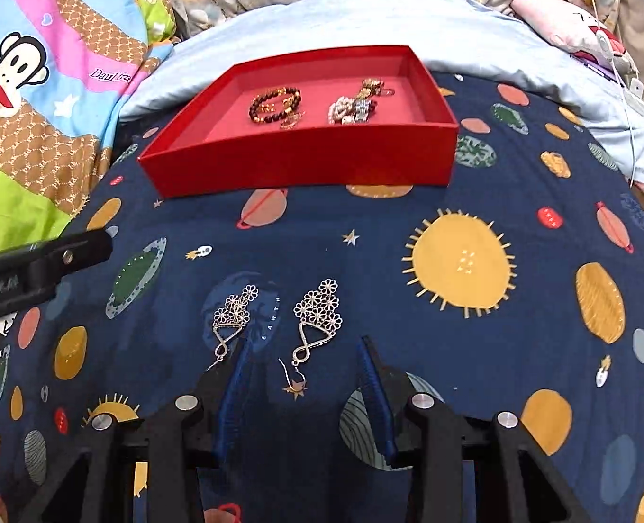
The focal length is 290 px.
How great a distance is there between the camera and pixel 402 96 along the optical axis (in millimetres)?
289

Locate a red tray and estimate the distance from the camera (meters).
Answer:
(302, 164), 0.196 meters

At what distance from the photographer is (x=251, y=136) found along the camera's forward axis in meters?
0.18

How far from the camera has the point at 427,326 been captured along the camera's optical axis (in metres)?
0.14

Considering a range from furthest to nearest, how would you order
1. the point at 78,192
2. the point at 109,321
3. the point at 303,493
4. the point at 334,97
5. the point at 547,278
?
the point at 78,192 → the point at 334,97 → the point at 109,321 → the point at 547,278 → the point at 303,493

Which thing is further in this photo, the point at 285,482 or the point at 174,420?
the point at 285,482

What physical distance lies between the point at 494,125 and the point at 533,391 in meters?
0.25

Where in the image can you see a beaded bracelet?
(274, 103)

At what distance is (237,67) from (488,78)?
1.146 feet

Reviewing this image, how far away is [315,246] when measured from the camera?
18.2 centimetres

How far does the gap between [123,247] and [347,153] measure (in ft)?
0.66

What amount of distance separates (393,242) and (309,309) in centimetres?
6.5

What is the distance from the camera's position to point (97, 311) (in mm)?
179

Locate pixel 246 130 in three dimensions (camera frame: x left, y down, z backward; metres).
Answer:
(0.080, -0.143, -0.289)

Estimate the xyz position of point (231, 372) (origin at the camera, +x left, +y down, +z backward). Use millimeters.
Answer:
(30, 37, -90)

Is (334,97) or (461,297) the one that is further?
(334,97)

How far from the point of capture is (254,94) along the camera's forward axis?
1.157 feet

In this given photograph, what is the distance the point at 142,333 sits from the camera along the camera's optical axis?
163 millimetres

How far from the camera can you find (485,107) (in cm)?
26.4
